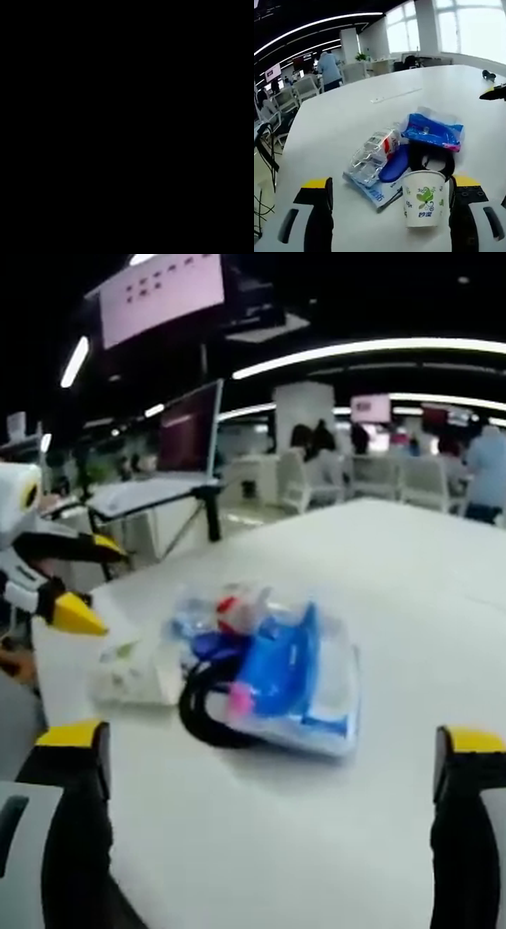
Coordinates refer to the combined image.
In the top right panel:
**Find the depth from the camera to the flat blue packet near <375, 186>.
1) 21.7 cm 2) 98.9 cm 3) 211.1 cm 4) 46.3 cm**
1

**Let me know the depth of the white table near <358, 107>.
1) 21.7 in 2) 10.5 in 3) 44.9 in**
1

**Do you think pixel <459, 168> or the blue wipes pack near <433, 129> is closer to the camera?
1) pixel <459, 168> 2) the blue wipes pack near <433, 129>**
1

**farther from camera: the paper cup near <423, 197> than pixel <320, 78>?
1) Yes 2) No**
2

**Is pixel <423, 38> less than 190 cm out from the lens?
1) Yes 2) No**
2

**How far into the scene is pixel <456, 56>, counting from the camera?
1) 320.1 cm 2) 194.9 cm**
2

